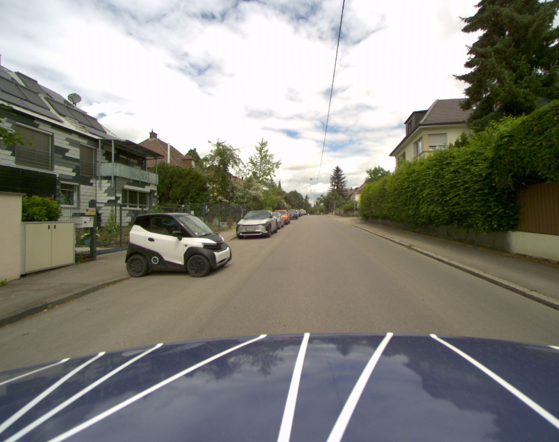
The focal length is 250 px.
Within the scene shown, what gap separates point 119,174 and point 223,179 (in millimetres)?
8719

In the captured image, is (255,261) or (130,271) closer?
(130,271)

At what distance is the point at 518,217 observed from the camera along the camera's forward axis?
5909mm

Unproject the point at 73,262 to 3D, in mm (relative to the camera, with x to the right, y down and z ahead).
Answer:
(-5492, 1110, 7457)

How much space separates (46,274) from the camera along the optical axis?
6655 millimetres

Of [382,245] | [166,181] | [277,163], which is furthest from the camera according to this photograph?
[277,163]

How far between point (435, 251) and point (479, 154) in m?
3.54

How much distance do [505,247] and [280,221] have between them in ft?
48.9

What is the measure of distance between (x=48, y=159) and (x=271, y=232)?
1375cm

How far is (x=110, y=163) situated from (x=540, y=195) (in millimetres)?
24435

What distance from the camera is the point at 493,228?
20.9 ft

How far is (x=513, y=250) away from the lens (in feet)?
19.8

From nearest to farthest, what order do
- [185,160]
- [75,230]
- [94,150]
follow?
1. [75,230]
2. [94,150]
3. [185,160]

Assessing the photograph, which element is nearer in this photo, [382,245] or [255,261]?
[255,261]

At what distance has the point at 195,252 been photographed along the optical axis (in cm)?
611

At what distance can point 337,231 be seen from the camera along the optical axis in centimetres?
1745

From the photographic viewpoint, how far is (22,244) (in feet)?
20.3

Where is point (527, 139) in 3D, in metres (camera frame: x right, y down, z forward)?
(5.45, -1.78, 4.67)

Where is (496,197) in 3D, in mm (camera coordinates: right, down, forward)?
(6143, -666, 6205)

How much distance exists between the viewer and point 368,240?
12436 millimetres

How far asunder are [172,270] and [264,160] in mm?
28016

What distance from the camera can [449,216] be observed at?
831 cm
